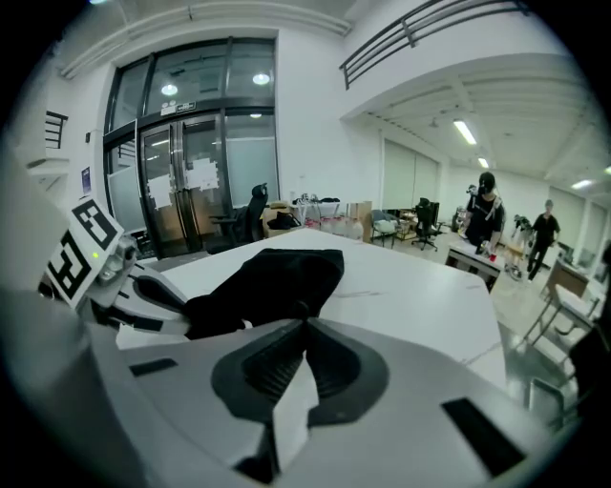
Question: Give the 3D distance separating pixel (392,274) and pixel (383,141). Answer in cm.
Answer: about 365.1 centimeters

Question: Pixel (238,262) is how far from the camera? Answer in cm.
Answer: about 39.6 centimeters

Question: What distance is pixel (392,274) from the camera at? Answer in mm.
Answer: about 310 millimeters

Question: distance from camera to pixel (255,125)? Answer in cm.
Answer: about 203.6 centimeters

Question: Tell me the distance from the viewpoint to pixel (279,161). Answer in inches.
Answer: about 88.2 inches

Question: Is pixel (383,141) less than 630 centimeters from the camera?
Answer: yep

